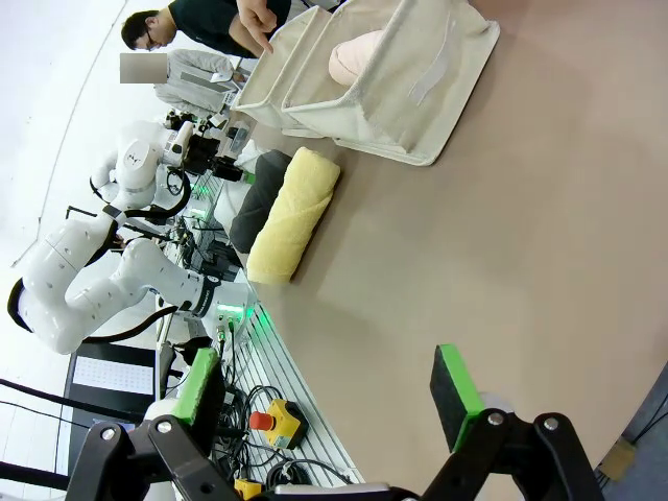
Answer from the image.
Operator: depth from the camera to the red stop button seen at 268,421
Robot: 0.68 metres.
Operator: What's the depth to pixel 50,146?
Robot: 3.47 metres.
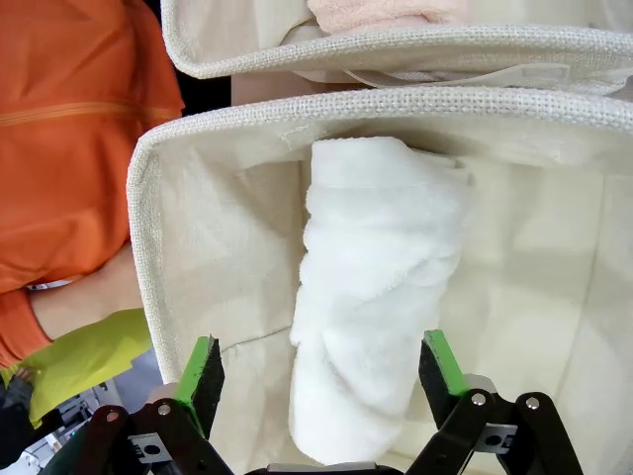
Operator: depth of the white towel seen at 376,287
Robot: 0.16 metres.
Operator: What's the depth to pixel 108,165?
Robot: 0.32 metres.
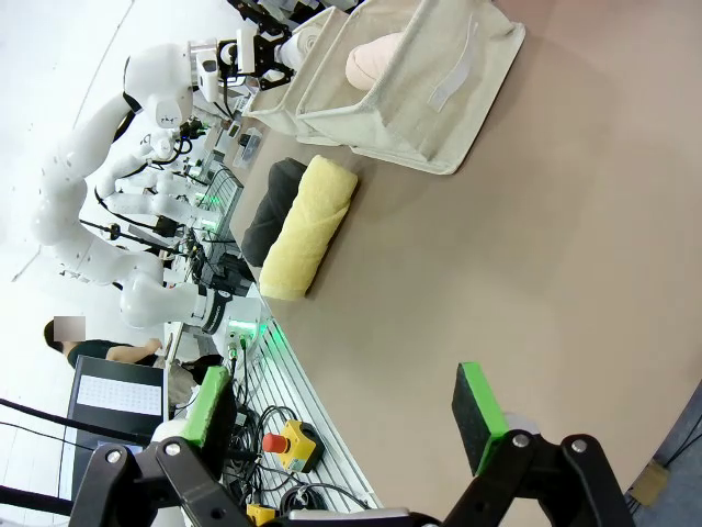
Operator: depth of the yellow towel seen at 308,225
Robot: 0.56 metres.
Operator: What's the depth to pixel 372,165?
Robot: 0.57 metres.
